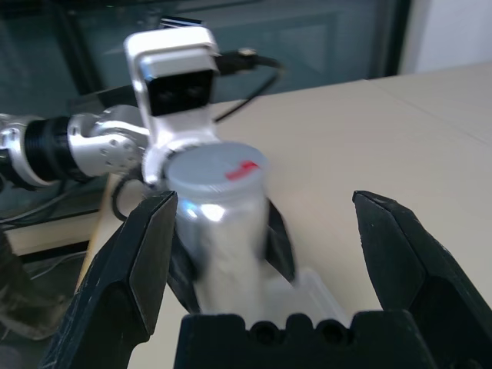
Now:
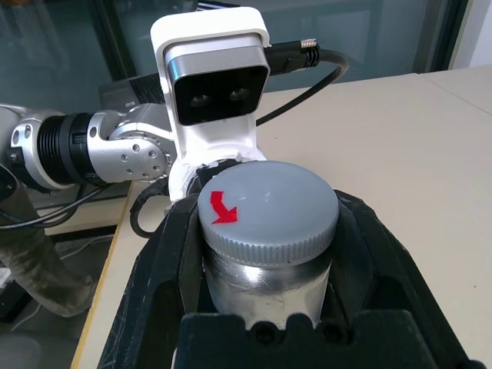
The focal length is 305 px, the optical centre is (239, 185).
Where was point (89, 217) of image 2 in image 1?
[59, 235]
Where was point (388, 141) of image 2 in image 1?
[341, 139]
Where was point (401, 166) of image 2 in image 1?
[352, 160]
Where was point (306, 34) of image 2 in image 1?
[268, 46]
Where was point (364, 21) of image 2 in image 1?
[320, 34]
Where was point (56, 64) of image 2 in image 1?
[19, 81]
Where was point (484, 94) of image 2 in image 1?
[423, 95]
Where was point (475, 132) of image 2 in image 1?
[415, 128]
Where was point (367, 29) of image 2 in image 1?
[322, 41]
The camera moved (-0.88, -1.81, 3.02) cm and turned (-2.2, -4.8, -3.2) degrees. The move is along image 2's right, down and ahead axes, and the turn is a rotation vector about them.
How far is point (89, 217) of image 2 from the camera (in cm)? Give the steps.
Match in image 1: (59, 235)
Lens distortion: small
Corrected for the turn = (59, 235) rotated by (2.2, 4.8, 3.2) degrees = (91, 212)
Parallax in y = 212 - 217 = -5 px, too small to triangulate
Depth by eye ≈ 126.8 cm
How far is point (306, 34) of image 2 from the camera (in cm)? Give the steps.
Match in image 1: (268, 46)
Lens distortion: small
Corrected for the turn = (268, 46) rotated by (2.2, 4.8, 3.2) degrees = (303, 32)
Parallax in x = 303 - 306 = -3 px, too small to triangulate
Depth by eye ≈ 102.8 cm
